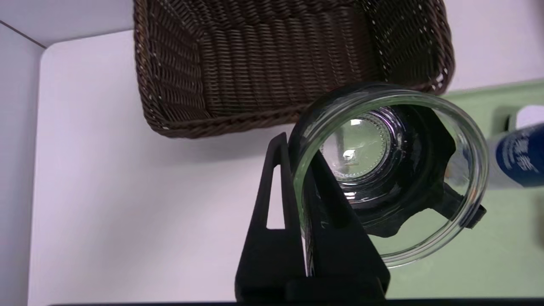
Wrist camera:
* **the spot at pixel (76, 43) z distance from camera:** 0.418m
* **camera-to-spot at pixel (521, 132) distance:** 0.210m
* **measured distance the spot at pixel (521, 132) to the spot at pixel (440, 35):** 0.105m
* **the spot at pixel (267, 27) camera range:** 0.372m
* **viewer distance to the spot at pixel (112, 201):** 0.364m
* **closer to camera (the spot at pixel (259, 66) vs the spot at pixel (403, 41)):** The spot at pixel (403, 41)
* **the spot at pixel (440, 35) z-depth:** 0.245m
